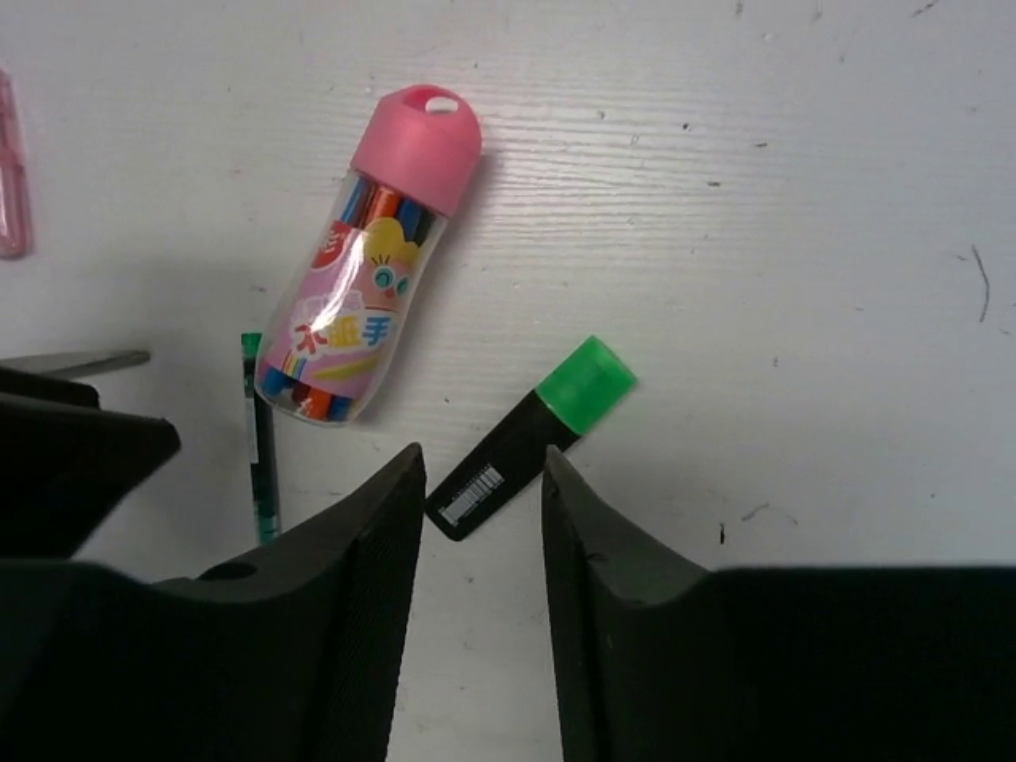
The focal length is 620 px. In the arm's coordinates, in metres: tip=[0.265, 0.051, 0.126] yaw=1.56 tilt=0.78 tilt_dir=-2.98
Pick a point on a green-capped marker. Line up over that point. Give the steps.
Green-capped marker: at (591, 381)
Going straight down, the gripper lands at: (537, 401)
Gap right in the image ≈ 0.021 m
Gap up in the image ≈ 0.008 m
Image right, in the arm's axes = (cos(yaw), sin(yaw)) = (cos(1.56), sin(1.56)) = (0.011, 1.000)
Image up, in the arm's axes = (-sin(yaw), cos(yaw)) = (-1.000, 0.011)
Move = gap right × image right + gap up × image up = 0.021 × (0.011, 1.000) + 0.008 × (-1.000, 0.011) = (-0.008, 0.021) m
Goal = tip + move = (0.265, 0.051) + (-0.008, 0.021) = (0.257, 0.072) m
Distance to move = √((-0.008)² + 0.021²) = 0.022 m
Lined up before moving (within 0.02 m)? 0.022 ≥ 0.02, so no
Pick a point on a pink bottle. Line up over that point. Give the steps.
Pink bottle: at (334, 332)
Going straight down, the gripper lands at: (537, 401)
Gap right in the image ≈ -0.072 m
Gap up in the image ≈ 0.027 m
Image right, in the arm's axes = (cos(yaw), sin(yaw)) = (cos(1.56), sin(1.56)) = (0.011, 1.000)
Image up, in the arm's axes = (-sin(yaw), cos(yaw)) = (-1.000, 0.011)
Move = gap right × image right + gap up × image up = -0.072 × (0.011, 1.000) + 0.027 × (-1.000, 0.011) = (-0.028, -0.072) m
Goal = tip + move = (0.265, 0.051) + (-0.028, -0.072) = (0.237, -0.021) m
Distance to move = √((-0.028)² + (-0.072)²) = 0.077 m
Lined up before moving (within 0.02 m)? 0.077 ≥ 0.02, so no
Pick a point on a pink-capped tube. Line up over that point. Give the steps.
Pink-capped tube: at (8, 210)
Going straight down, the gripper lands at: (537, 401)
Gap right in the image ≈ -0.248 m
Gap up in the image ≈ 0.081 m
Image right, in the arm's axes = (cos(yaw), sin(yaw)) = (cos(1.56), sin(1.56)) = (0.011, 1.000)
Image up, in the arm's axes = (-sin(yaw), cos(yaw)) = (-1.000, 0.011)
Move = gap right × image right + gap up × image up = -0.248 × (0.011, 1.000) + 0.081 × (-1.000, 0.011) = (-0.084, -0.247) m
Goal = tip + move = (0.265, 0.051) + (-0.084, -0.247) = (0.181, -0.196) m
Distance to move = √((-0.084)² + (-0.247)²) = 0.261 m
Lined up before moving (within 0.02 m)? 0.261 ≥ 0.02, so no
